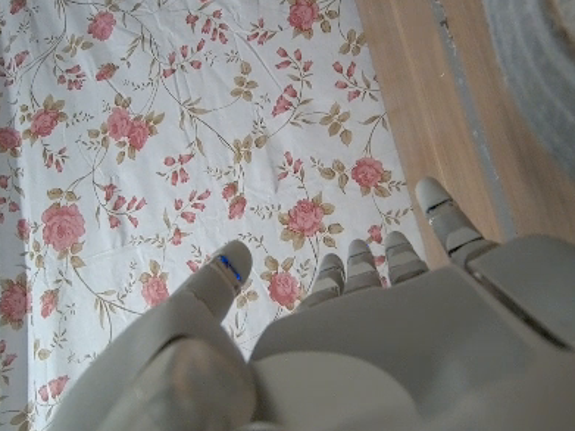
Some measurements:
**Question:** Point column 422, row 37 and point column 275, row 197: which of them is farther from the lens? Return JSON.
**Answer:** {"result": "point column 275, row 197"}

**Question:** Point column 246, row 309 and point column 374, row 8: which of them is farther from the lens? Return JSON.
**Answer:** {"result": "point column 246, row 309"}

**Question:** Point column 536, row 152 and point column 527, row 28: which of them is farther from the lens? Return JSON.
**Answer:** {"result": "point column 536, row 152"}

